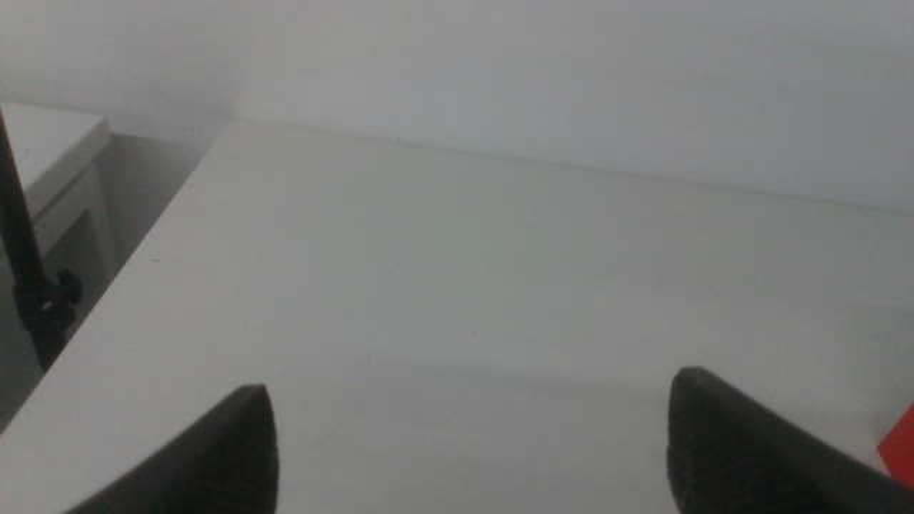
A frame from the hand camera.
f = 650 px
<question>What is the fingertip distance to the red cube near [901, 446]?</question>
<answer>36.5cm</answer>
